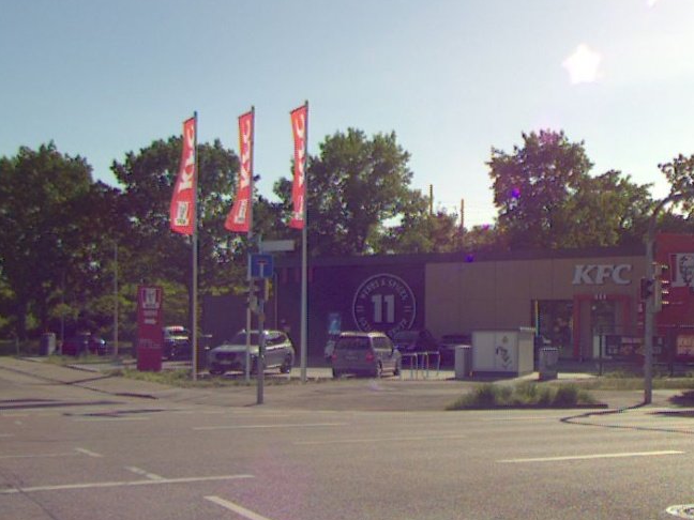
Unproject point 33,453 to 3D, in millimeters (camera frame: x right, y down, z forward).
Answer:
(-3748, 2242, 12862)

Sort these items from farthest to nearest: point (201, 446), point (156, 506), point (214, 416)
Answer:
point (214, 416) > point (201, 446) > point (156, 506)

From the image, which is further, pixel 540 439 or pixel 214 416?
pixel 214 416

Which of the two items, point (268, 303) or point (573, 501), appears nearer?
point (573, 501)

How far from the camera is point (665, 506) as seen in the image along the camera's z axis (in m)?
8.20

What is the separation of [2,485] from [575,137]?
72005 millimetres

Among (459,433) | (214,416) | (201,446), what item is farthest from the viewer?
(214,416)

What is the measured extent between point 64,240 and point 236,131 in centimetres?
4721

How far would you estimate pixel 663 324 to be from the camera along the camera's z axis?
134 ft

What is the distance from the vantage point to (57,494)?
8760 mm

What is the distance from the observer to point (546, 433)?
593 inches

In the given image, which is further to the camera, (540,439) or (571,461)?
(540,439)

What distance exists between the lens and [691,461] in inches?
441

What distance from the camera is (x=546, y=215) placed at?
7662 centimetres

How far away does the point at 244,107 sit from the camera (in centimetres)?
3663

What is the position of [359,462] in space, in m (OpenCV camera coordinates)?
(0.14, 2.08, 11.16)

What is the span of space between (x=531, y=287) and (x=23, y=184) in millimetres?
44553

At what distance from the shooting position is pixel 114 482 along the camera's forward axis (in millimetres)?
9736

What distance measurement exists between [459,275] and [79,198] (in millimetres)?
37339

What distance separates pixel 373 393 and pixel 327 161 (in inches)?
2114

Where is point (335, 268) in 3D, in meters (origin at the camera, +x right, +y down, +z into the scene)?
(-0.54, 0.45, 56.80)

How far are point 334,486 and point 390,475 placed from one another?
720mm

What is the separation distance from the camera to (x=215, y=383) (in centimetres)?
3230
